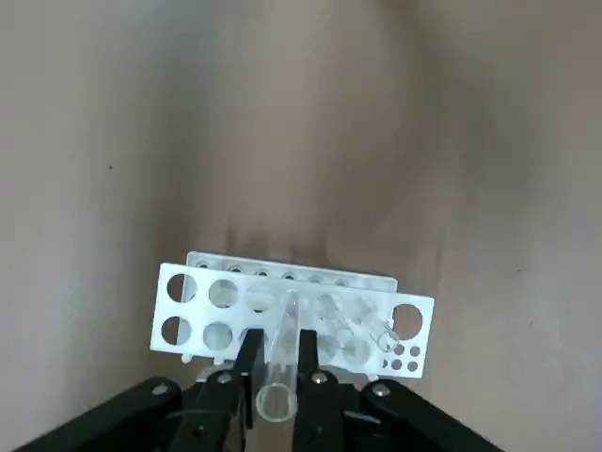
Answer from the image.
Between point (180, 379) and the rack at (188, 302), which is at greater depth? That would be point (180, 379).
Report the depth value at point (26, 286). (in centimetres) Looks like 36.5 cm.
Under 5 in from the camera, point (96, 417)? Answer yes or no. yes
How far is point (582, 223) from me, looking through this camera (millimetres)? The camera is 410 mm from point (582, 223).
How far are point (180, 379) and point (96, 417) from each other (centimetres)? Around 32.0 cm.
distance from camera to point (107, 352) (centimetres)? About 37.5 cm from the camera.
